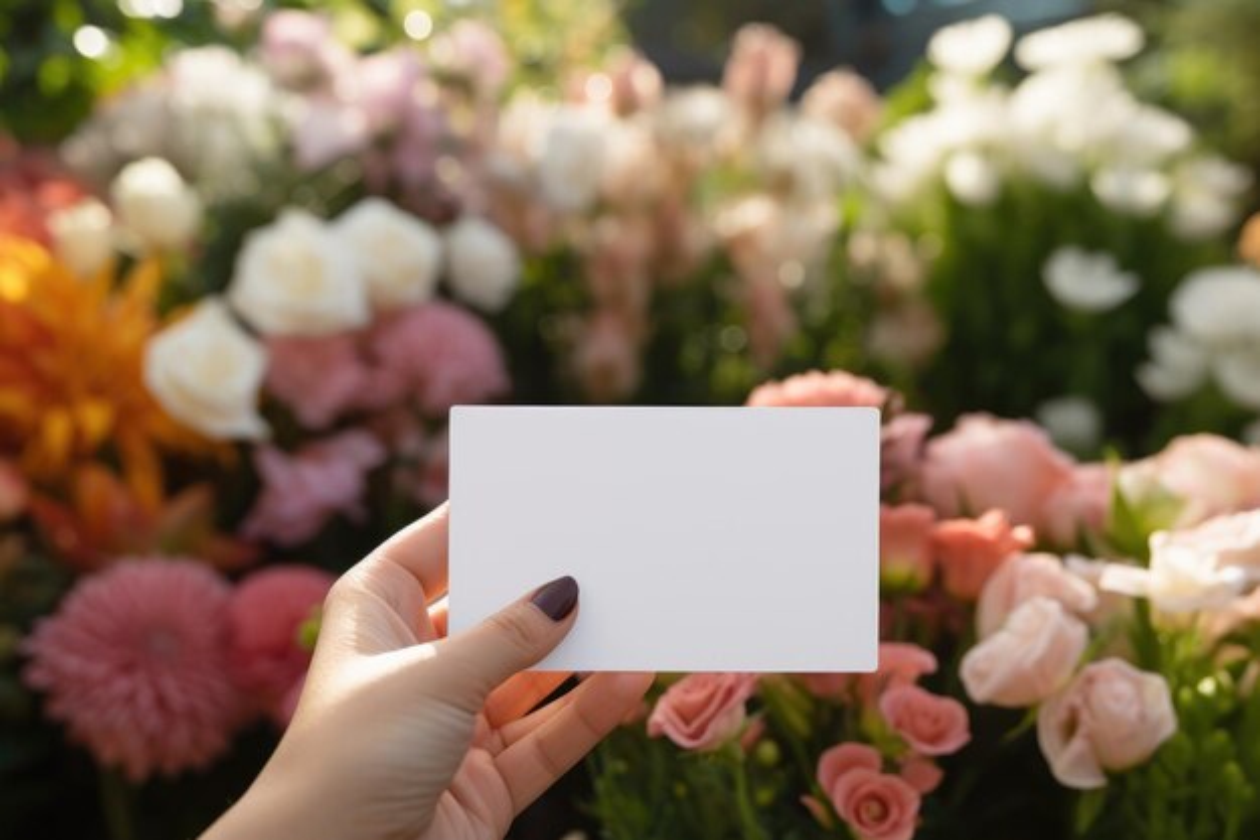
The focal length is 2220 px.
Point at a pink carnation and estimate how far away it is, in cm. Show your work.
Location: (141, 667)
Edge pixels: (109, 569), (176, 772)
Size in pixels = √((176 − 109)² + (772 − 569)²) = 214 px
Real size ≈ 10.0 cm
Depth = focal length × real size ÷ size in pixels = 2220 × 10.0 ÷ 214 = 103.7 cm
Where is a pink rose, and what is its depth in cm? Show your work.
Location: (993, 468)
Edge pixels: (922, 468), (1071, 470)
Size in pixels = √((1071 − 922)² + (470 − 468)²) = 149 px
Real size ≈ 6.1 cm
Depth = focal length × real size ÷ size in pixels = 2220 × 6.1 ÷ 149 = 90.9 cm
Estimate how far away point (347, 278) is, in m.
1.140
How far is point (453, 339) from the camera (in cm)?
119.5
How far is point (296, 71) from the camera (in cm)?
132.9
